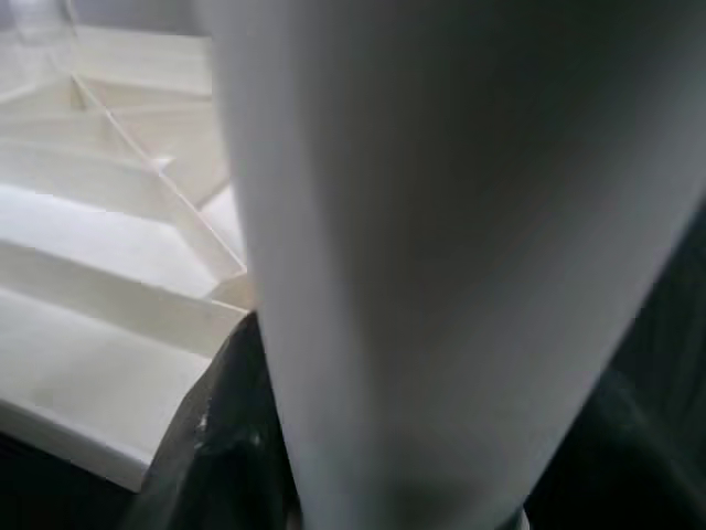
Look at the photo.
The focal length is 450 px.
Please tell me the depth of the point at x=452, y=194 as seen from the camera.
~0.045 m.
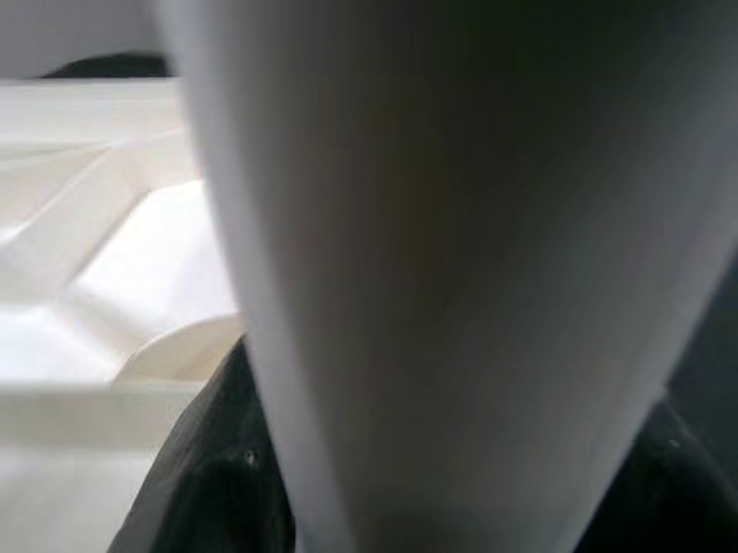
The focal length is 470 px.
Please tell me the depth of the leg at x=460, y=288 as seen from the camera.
~0.052 m.
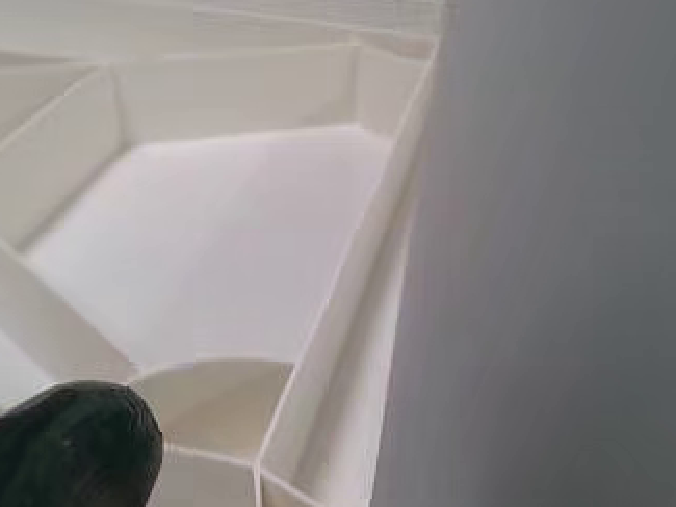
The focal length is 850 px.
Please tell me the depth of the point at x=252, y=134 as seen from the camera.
~0.338 m.
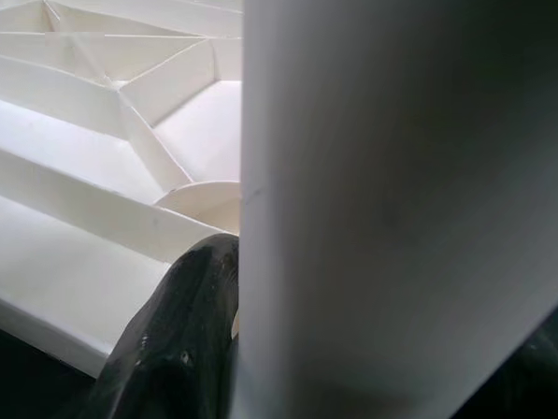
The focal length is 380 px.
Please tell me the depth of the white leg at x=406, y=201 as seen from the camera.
~0.050 m.
